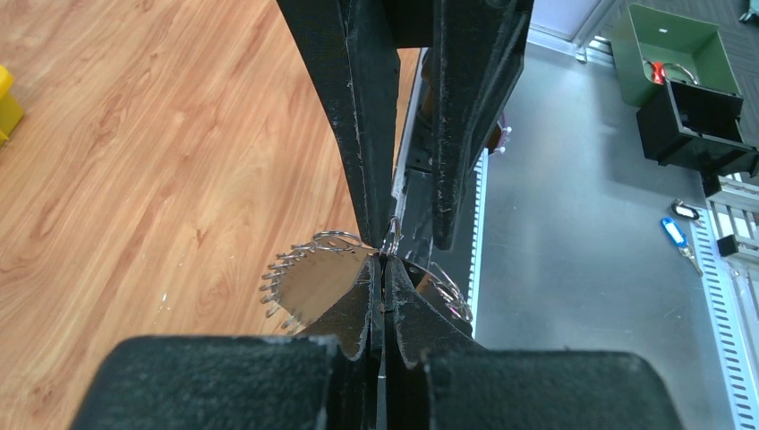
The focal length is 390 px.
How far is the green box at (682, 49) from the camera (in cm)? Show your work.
True span ≈ 21.3 cm
Edge pixels: (614, 58), (722, 45)
Span in pixels = sqrt((722 - 614)^2 + (58 - 45)^2) = 109 px
Distance = focal length * true span / span in pixels = 390 * 21.3 / 109 = 76.2 cm
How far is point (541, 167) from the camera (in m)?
0.59
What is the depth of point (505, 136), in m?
0.59
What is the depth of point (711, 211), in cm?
61.1
